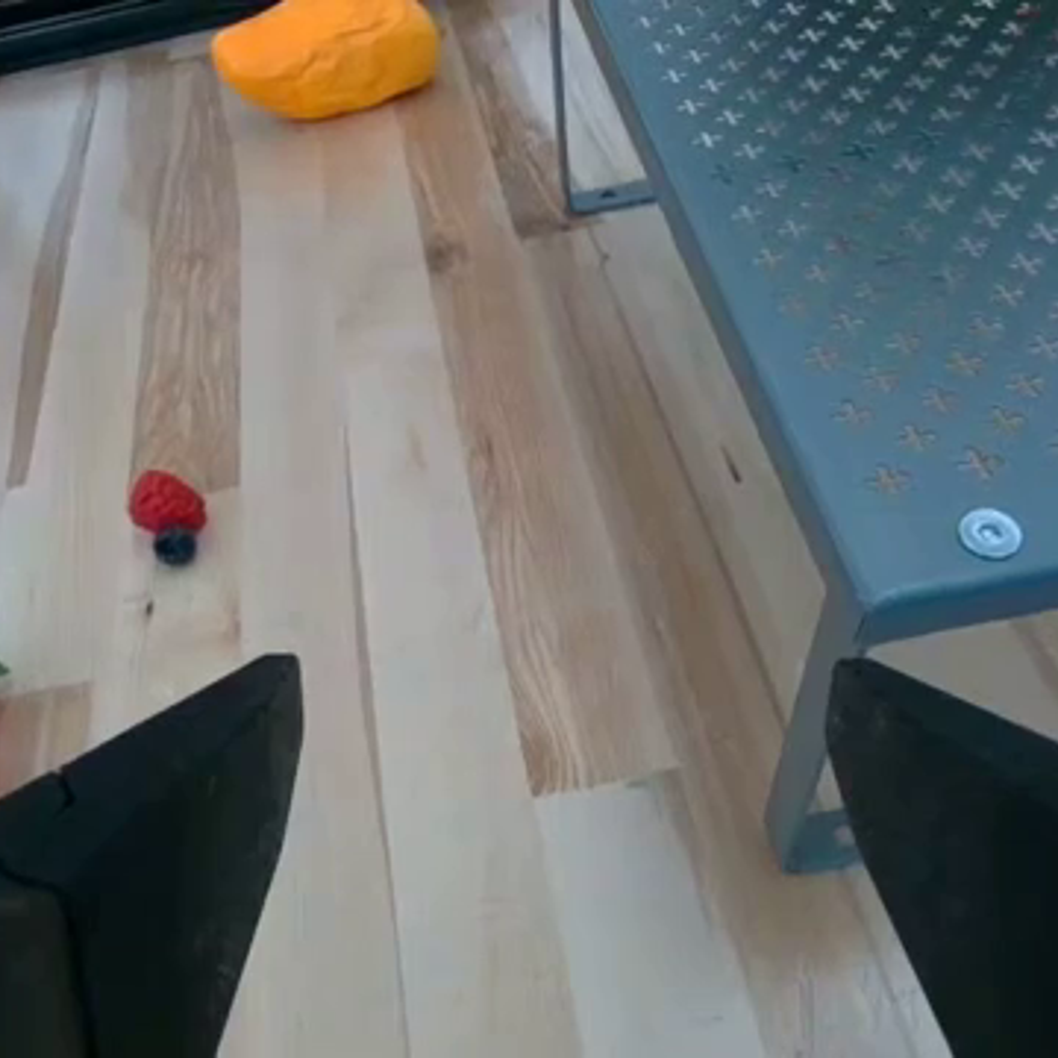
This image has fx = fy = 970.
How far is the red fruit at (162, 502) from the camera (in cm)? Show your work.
Actual size ≈ 2.6 cm
Endpoints: (130, 502), (204, 502)
Size in pixels = 204 - 130 = 74 px
Depth = focal length * actual size / size in pixels = 970 * 2.6 / 74 = 34.1 cm
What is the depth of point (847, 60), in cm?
23.8
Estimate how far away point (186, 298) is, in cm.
44.2
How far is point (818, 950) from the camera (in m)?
0.239
